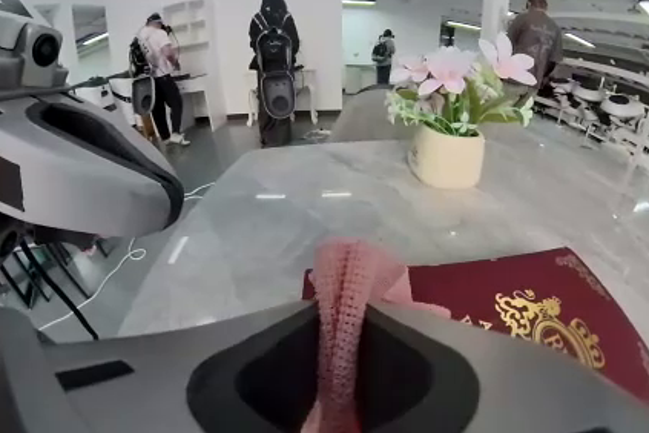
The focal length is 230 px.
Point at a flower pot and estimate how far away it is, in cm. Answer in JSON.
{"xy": [441, 161], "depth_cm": 30.5}
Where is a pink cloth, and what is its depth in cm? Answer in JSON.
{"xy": [356, 274], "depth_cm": 9.0}
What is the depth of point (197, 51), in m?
2.87
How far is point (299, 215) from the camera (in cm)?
26.7
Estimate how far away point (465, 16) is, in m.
3.88
